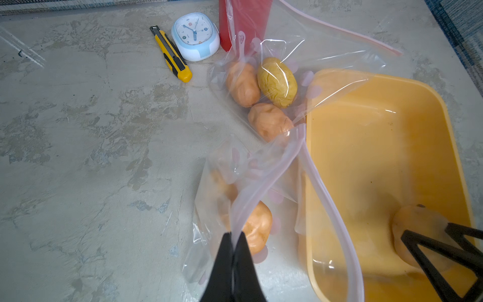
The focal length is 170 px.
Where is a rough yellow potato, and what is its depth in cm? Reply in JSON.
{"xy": [277, 83], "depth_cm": 28.2}
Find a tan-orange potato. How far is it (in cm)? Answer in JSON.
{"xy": [242, 85], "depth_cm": 31.4}
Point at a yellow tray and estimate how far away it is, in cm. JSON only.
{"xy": [381, 144], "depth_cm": 34.9}
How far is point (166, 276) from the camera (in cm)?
27.6
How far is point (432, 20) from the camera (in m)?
0.463
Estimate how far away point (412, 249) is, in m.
0.204
